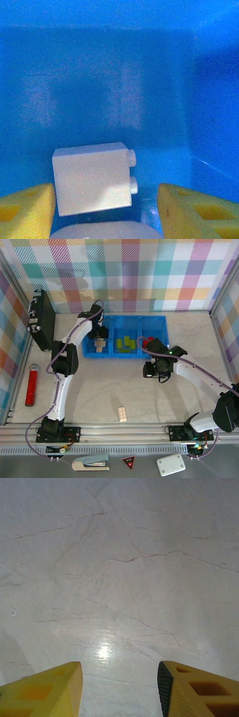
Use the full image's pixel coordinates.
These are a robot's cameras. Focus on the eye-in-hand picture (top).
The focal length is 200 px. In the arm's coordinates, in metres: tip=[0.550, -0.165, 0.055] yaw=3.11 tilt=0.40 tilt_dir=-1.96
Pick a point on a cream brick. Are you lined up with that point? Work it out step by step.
Cream brick: at (92, 184)
Going straight down, the gripper lands at: (104, 189)
Error right in the image ≈ -0.005 m
Error up in the image ≈ 0.003 m
Image right, in the arm's axes = (cos(yaw), sin(yaw)) = (cos(3.11), sin(3.11)) = (-1.000, 0.032)
Image up, in the arm's axes = (-sin(yaw), cos(yaw)) = (-0.032, -1.000)
Move = error right · image right + error up · image up = -0.005 · (-1.000, 0.032) + 0.003 · (-0.032, -1.000) = (0.005, -0.003) m
Target = tip + move = (0.550, -0.165) + (0.005, -0.003) = (0.555, -0.168) m
Distance to move = √(0.005² + (-0.003)²) = 0.006 m
Lined up (within 0.02 m)? 0.006 < 0.02, so yes
